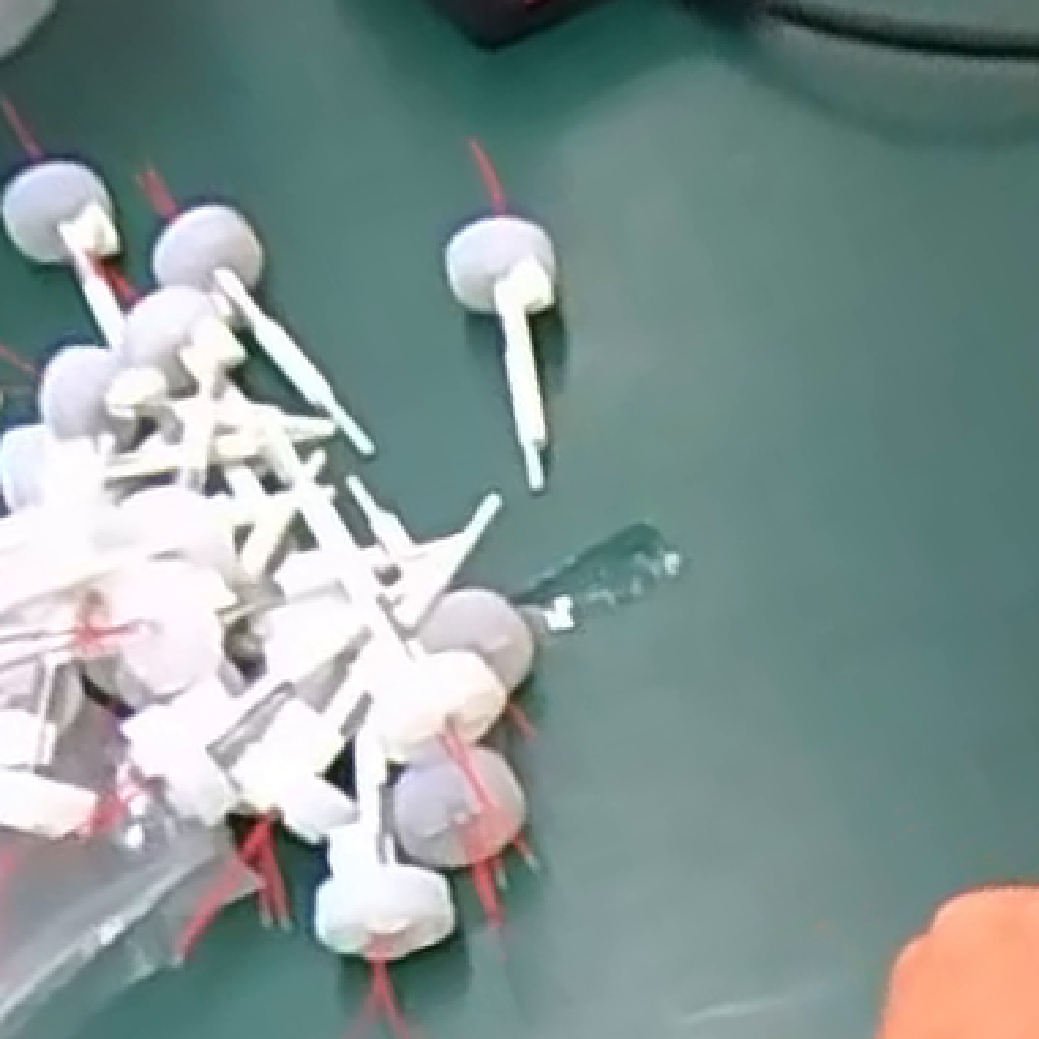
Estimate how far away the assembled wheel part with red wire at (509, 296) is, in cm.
40.3
